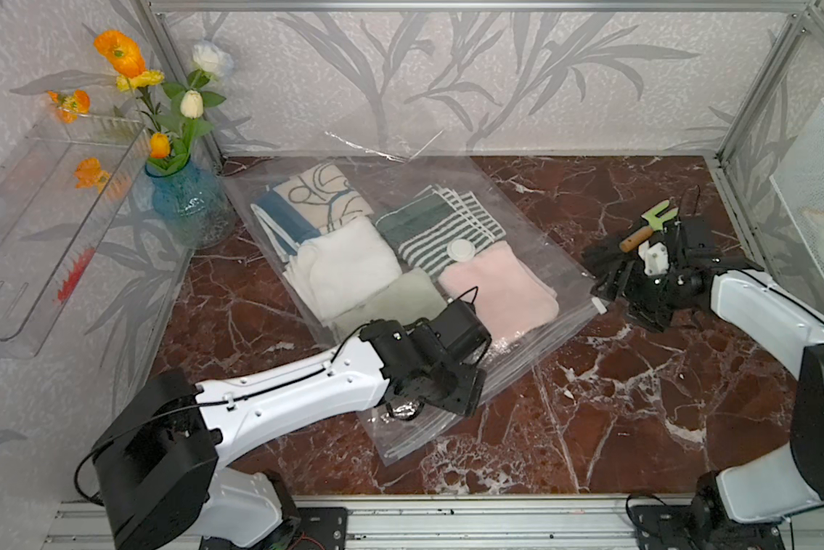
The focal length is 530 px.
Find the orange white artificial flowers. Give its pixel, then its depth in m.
(185, 104), 0.902 m
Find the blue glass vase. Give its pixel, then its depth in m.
(191, 207), 0.991 m
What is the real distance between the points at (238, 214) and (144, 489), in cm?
72.7
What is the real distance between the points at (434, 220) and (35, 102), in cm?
65.9
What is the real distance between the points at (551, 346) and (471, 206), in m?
0.34
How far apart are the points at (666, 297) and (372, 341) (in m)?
0.45
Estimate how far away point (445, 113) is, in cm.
119.1
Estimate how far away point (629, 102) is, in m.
1.18
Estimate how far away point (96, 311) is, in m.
0.86
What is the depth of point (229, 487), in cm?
54.3
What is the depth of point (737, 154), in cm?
123.4
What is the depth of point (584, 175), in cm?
120.0
